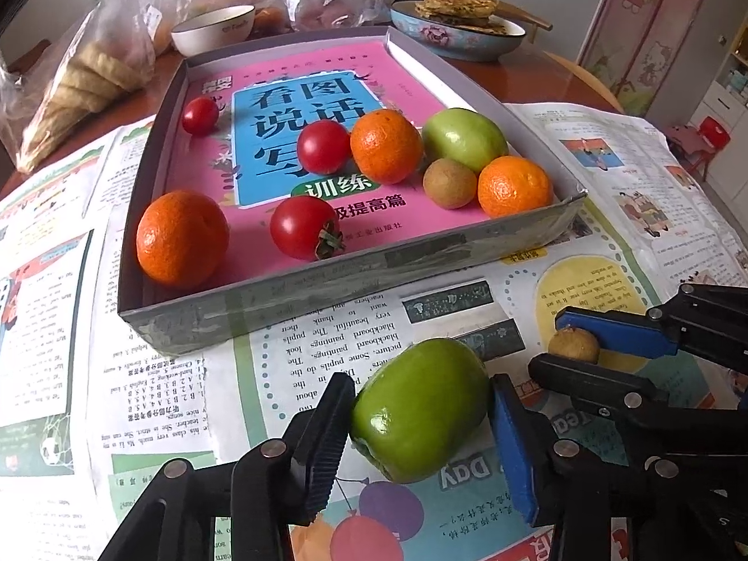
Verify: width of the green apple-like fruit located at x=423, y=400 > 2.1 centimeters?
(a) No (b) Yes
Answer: b
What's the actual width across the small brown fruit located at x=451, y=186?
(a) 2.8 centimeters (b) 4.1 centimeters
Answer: a
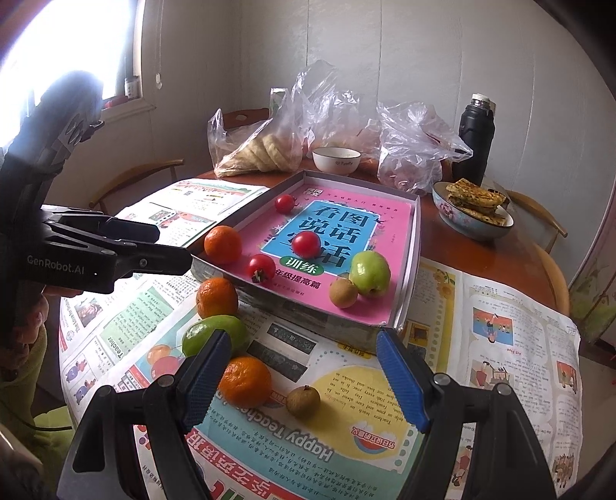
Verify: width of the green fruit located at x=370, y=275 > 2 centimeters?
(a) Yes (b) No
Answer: a
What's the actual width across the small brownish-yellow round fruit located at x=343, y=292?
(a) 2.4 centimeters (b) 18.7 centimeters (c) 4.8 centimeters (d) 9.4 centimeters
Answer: a
